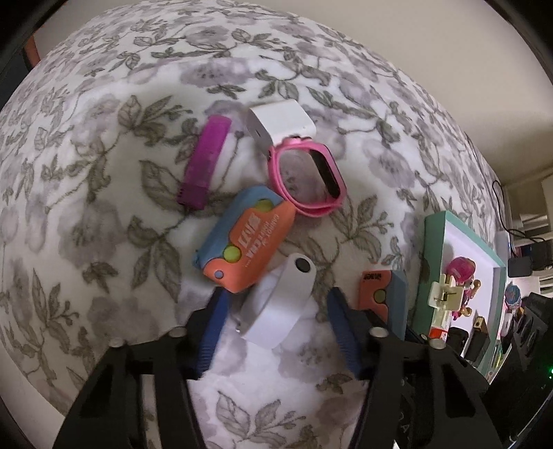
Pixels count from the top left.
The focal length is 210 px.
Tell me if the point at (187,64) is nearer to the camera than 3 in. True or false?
false
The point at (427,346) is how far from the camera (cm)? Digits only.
6.3
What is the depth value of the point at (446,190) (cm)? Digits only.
21.7
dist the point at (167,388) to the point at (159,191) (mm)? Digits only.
130
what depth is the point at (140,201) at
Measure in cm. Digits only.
13.1
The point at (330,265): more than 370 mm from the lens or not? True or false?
false
